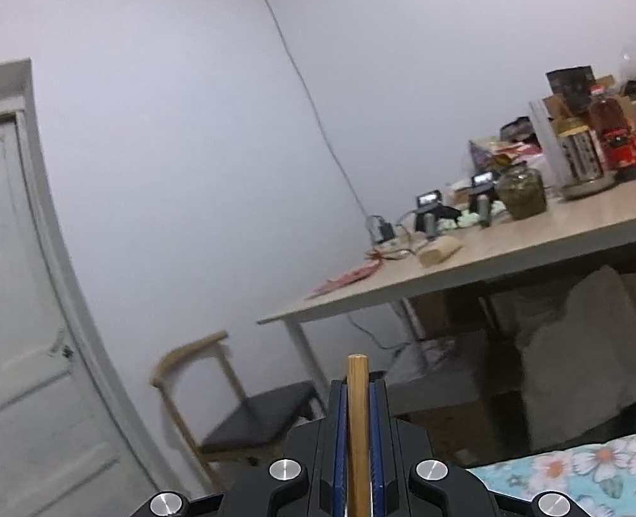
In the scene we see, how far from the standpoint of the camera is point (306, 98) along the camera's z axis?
2328mm

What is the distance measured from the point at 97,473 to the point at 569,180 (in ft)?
6.198

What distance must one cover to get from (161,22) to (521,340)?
2.176 m

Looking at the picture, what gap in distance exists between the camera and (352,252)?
2198mm

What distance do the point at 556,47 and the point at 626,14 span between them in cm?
42.6

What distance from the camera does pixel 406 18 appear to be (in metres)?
1.806

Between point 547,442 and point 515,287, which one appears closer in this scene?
point 547,442

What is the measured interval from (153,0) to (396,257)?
1.933 meters

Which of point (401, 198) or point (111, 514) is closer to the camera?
point (111, 514)

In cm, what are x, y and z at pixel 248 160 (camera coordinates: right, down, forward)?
(-34.4, -48.4, 186.1)

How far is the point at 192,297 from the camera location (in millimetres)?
1447

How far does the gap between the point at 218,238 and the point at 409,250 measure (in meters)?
0.848

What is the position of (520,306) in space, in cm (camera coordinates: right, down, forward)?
(64.9, 14.4, 113.3)

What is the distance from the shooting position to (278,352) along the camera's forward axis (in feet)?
5.395

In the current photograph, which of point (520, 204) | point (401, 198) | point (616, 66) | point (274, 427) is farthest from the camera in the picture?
point (401, 198)

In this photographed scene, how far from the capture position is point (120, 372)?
1.172 m

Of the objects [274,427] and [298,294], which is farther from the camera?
[298,294]

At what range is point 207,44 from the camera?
1.865 metres

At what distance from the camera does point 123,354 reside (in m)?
1.199

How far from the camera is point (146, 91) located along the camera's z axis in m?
1.532

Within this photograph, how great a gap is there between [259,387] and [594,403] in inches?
48.99

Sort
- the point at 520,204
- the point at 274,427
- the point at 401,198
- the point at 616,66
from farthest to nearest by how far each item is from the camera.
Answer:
the point at 401,198
the point at 616,66
the point at 274,427
the point at 520,204

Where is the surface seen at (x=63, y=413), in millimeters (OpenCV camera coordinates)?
(-1003, 553, 1184)
